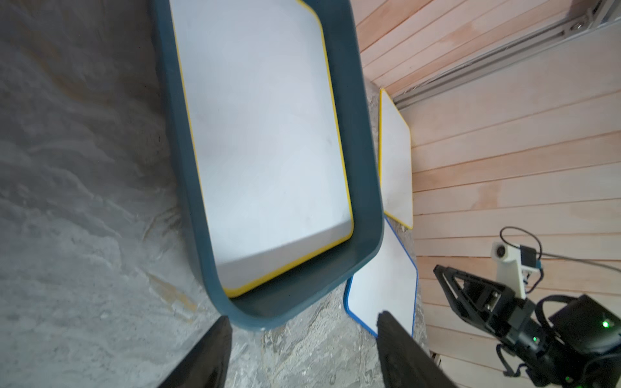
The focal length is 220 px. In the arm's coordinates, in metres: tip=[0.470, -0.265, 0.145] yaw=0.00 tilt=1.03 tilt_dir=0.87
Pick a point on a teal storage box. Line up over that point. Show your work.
Teal storage box: at (270, 307)
Where the gripper would land: (192, 291)
Offset right in the image ≈ 0.034 m
Offset up in the image ≈ -0.008 m
Image right, in the arm's axes = (cos(yaw), sin(yaw)) = (cos(0.00), sin(0.00)) = (1.000, 0.000)
Image up, in the arm's axes = (-sin(yaw), cos(yaw)) = (0.000, 1.000)
Move = offset right × image right + offset up × image up = 0.034 × (1.000, 0.000) + (-0.008) × (0.000, 1.000) = (0.034, -0.008) m
Goal = tip + move = (0.470, -0.265) + (0.034, -0.008) = (0.504, -0.273) m
Distance to move = √(0.034² + (-0.008)²) = 0.035 m
Lined up to begin with (within 0.02 m)? 0.035 ≥ 0.02, so no
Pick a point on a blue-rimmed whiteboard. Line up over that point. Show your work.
Blue-rimmed whiteboard: at (380, 288)
Where the gripper would land: (192, 291)
Offset right in the image ≈ 0.348 m
Offset up in the image ≈ -0.030 m
Image right, in the arm's axes = (cos(yaw), sin(yaw)) = (cos(0.00), sin(0.00)) = (1.000, 0.000)
Image up, in the arm's axes = (-sin(yaw), cos(yaw)) = (0.000, 1.000)
Move = offset right × image right + offset up × image up = 0.348 × (1.000, 0.000) + (-0.030) × (0.000, 1.000) = (0.348, -0.030) m
Goal = tip + move = (0.470, -0.265) + (0.348, -0.030) = (0.818, -0.295) m
Distance to move = √(0.348² + (-0.030)²) = 0.349 m
Lined up to begin with (within 0.02 m)? 0.349 ≥ 0.02, so no
